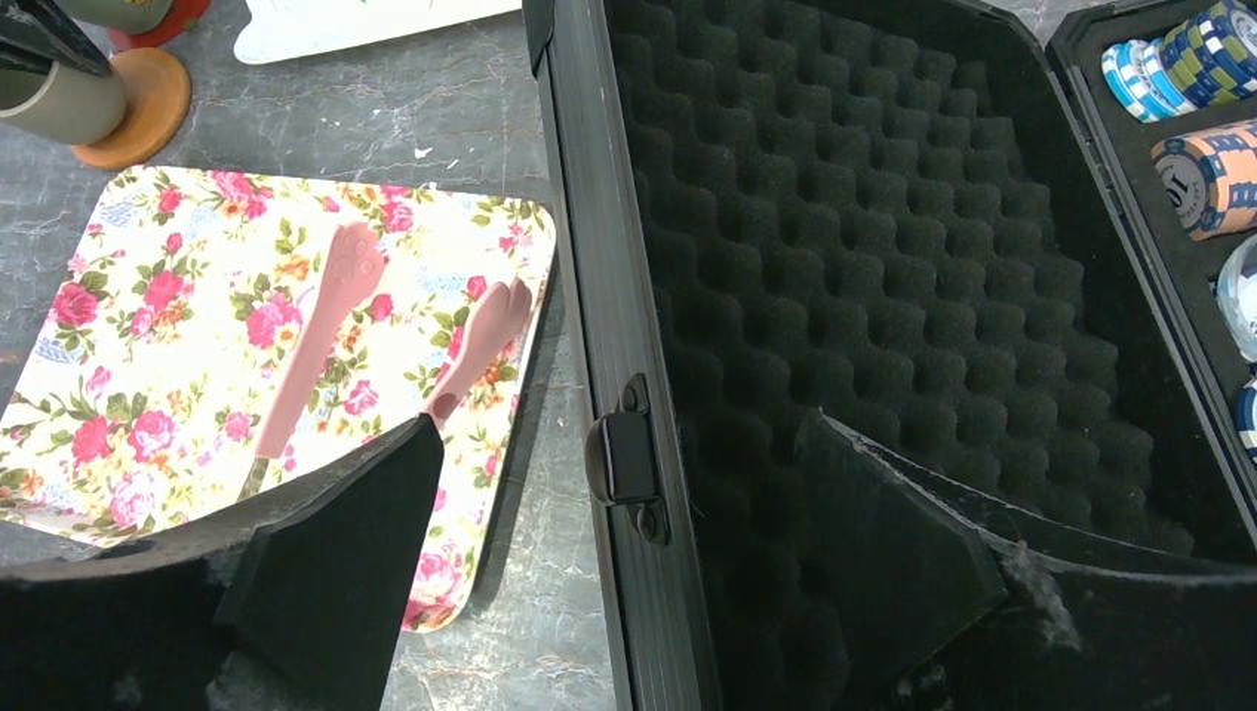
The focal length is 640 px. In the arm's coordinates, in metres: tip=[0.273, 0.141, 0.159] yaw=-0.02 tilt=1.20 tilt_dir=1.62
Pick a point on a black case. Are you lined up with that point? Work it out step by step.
Black case: pixel (1153, 265)
Where the gripper would land, going straight down: (618, 429)
Gap right in the picture ≈ 0.178 m
Gap up in the picture ≈ 0.070 m
Picture right, in the arm's axes = (cos(yaw), sin(yaw)) = (cos(-0.02), sin(-0.02)) = (1.000, -0.020)
Picture up, in the arm's axes = (-sin(yaw), cos(yaw)) = (0.020, 1.000)
Move = gap right × picture right + gap up × picture up = 0.178 × (1.000, -0.020) + 0.070 × (0.020, 1.000) = (0.179, 0.066) m
New position = tip + move = (0.273, 0.141) + (0.179, 0.066) = (0.452, 0.207) m
Distance to move = √(0.179² + 0.066²) = 0.191 m
Lined up (within 0.02 m)? 0.191 ≥ 0.02, so no
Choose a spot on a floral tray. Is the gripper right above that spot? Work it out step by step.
Floral tray: pixel (190, 289)
Where the gripper would land, going straight down: (618, 429)
Gap right in the picture ≈ -0.283 m
Gap up in the picture ≈ 0.120 m
Picture right, in the arm's axes = (cos(yaw), sin(yaw)) = (cos(-0.02), sin(-0.02)) = (1.000, -0.020)
Picture up, in the arm's axes = (-sin(yaw), cos(yaw)) = (0.020, 1.000)
Move = gap right × picture right + gap up × picture up = -0.283 × (1.000, -0.020) + 0.120 × (0.020, 1.000) = (-0.281, 0.126) m
New position = tip + move = (0.273, 0.141) + (-0.281, 0.126) = (-0.008, 0.267) m
Distance to move = √((-0.281)² + 0.126²) = 0.308 m
Lined up (within 0.02 m)? 0.308 ≥ 0.02, so no
